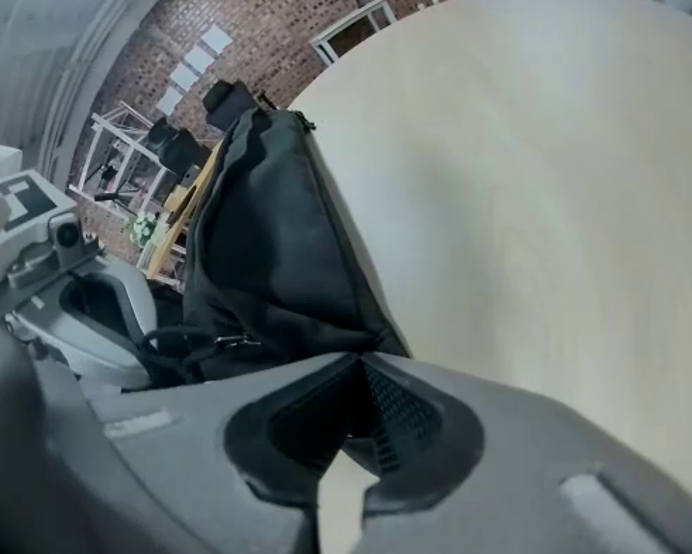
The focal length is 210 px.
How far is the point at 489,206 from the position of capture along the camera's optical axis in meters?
0.112

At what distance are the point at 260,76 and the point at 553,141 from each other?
2917 mm

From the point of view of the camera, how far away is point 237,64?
59.95 inches

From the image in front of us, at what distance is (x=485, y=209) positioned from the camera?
0.114 meters

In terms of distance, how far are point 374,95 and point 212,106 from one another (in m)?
2.078

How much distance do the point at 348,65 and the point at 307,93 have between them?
118 millimetres

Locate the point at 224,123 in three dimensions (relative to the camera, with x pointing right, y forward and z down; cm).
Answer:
(-111.2, 146.9, -131.0)

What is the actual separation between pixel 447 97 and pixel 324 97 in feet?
0.911

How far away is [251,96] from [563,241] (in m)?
2.492

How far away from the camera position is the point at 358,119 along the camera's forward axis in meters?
0.230

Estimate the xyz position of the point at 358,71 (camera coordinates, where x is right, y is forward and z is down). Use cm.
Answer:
(1.7, 29.3, -38.8)

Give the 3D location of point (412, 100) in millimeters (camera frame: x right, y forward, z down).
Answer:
(73, 185, -198)

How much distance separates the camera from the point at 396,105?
197 millimetres

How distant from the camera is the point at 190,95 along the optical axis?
1.607m

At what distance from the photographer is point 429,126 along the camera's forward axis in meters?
0.161

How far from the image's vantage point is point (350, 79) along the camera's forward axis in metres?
0.296

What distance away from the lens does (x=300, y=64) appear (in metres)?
1.715
